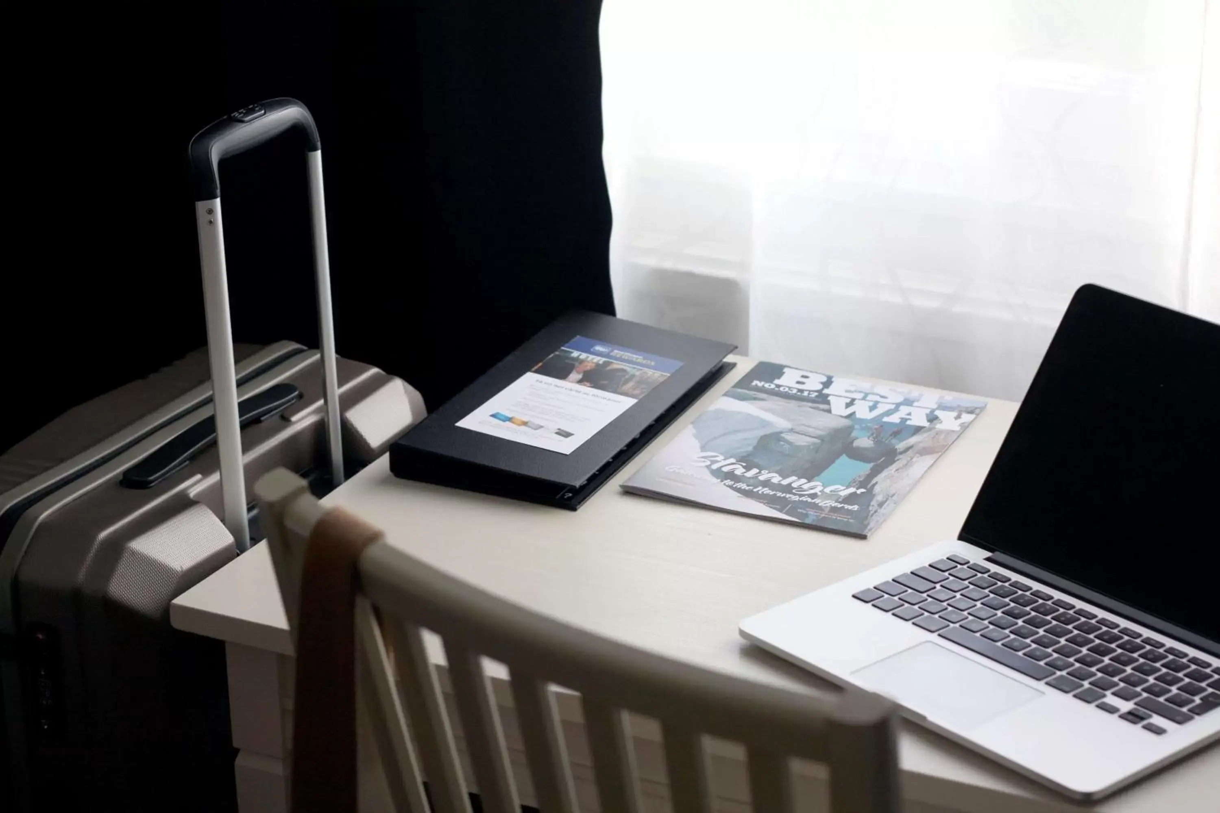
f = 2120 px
In the real scene, the travel magazine at pixel 808,447 and the printed brochure page at pixel 571,395 are separated by 0.2 metres, point to point.
When the printed brochure page and the suitcase telescopic handle at pixel 216,285 are compared by camera distance, the farther is the printed brochure page.
For the printed brochure page versus the suitcase telescopic handle at pixel 216,285, the larger object is the suitcase telescopic handle.
The length of the black folder cover is about 0.3 metres.
The physical length of the travel magazine comes to roughly 0.3 metres.
